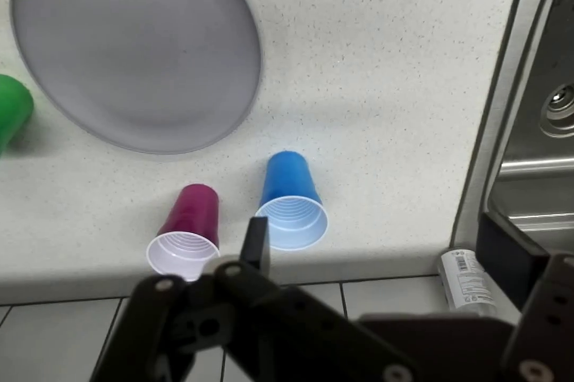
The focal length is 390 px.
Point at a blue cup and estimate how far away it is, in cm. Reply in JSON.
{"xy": [295, 207], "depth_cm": 51.1}
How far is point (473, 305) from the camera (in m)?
0.578
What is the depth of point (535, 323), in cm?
8.5
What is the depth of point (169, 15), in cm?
41.9
